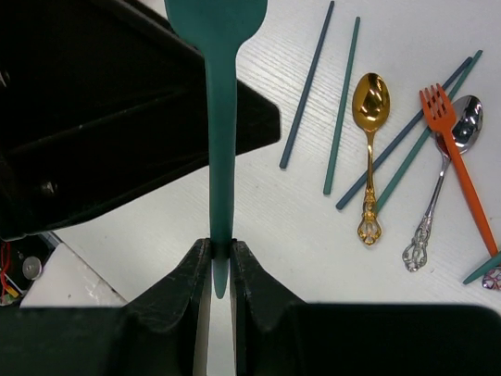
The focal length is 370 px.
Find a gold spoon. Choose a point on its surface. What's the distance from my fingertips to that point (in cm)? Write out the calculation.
Where the fingertips would meet: at (220, 247), depth ≈ 14.9 cm
Gold spoon: at (369, 96), depth ≈ 34.4 cm
Forward = object depth − fingertip depth = 34.4 − 14.9 = 19.5 cm
Right of the fingertips ≈ 14.2 cm
Down from the fingertips ≈ -11.6 cm
Total distance = √(forward² + right² + down²) = √(19.5² + 14.2² + (-11.6)²) = 26.8 cm
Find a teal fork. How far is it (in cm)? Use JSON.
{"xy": [214, 19], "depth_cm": 9.5}
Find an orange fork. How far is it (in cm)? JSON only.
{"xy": [438, 109], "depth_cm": 33.1}
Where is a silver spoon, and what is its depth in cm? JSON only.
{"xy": [469, 107], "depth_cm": 31.5}
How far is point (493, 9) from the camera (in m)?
0.34
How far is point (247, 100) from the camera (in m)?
0.11
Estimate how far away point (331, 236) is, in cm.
35.9
